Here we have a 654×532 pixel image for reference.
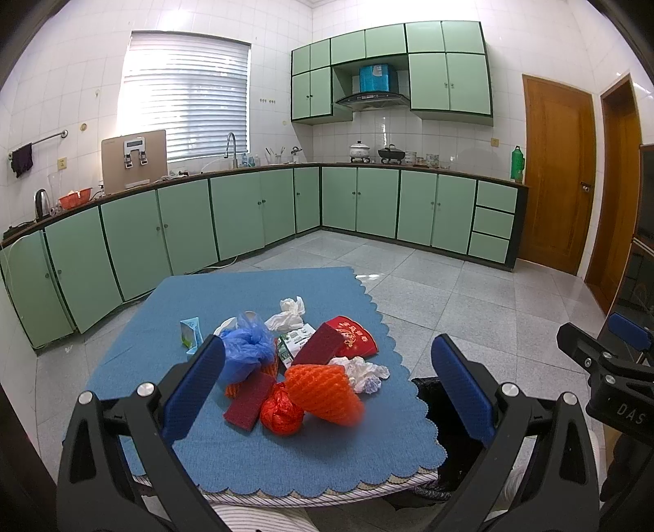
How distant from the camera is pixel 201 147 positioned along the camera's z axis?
1993 millimetres

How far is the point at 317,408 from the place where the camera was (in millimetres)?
228

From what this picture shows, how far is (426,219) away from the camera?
7.245 feet

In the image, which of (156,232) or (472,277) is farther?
(472,277)

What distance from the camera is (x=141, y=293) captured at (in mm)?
1423

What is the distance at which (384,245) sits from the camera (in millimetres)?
2458

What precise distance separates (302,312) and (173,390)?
41.1cm

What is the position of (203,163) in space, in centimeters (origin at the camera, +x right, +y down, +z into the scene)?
(-121.4, -100.7, 204.9)

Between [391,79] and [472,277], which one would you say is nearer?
[472,277]

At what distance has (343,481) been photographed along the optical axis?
0.203m

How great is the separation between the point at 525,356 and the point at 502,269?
3.863 ft

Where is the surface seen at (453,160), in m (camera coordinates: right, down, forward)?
(1.332, -1.159, 2.297)

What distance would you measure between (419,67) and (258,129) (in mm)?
1884

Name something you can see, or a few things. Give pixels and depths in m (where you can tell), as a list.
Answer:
- orange foam net [322,393]
- blue tabletop [229,298]: 0.562 m

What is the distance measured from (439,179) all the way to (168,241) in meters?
2.281

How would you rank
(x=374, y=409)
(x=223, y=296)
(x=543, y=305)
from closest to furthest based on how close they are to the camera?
1. (x=374, y=409)
2. (x=223, y=296)
3. (x=543, y=305)

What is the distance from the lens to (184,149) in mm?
1859

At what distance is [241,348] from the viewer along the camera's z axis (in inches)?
11.85
